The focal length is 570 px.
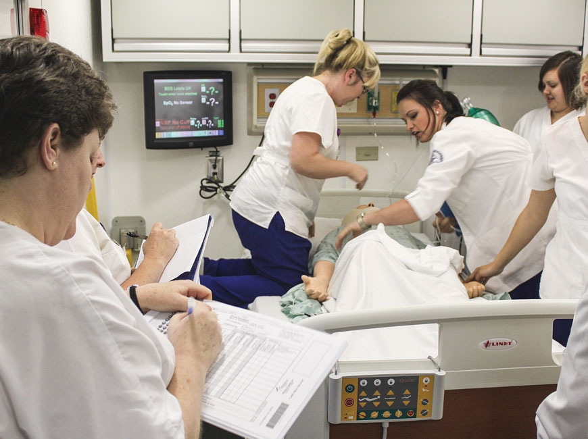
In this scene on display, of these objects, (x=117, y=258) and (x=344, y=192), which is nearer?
(x=117, y=258)

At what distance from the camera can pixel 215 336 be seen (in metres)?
1.07

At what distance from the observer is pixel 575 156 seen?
1.83 metres

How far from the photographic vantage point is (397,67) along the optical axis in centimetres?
340

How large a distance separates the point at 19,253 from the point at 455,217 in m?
2.25

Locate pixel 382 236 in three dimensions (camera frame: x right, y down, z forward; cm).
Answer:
(36, 7, 234)

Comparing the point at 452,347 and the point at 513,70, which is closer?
the point at 452,347

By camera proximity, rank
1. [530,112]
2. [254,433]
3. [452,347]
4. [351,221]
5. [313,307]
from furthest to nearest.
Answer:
[530,112] > [351,221] > [313,307] > [452,347] > [254,433]

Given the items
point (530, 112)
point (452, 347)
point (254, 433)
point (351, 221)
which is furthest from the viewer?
point (530, 112)

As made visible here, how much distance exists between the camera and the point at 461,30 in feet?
10.2

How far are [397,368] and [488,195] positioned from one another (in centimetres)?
125

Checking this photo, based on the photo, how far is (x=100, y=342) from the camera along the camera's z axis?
0.75 metres

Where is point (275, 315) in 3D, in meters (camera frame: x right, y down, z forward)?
(-0.07, 0.37, 2.23)

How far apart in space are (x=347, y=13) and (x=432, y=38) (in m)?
0.49

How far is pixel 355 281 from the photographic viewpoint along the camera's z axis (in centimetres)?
216

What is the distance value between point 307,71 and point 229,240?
3.66 feet

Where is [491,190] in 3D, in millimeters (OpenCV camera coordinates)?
(827, -121, 2410)

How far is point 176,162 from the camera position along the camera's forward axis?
3.41 metres

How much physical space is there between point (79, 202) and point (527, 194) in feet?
6.58

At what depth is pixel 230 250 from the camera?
356cm

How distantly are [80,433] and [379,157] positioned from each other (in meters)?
3.05

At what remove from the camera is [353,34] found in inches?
119

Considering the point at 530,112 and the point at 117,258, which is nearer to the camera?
the point at 117,258
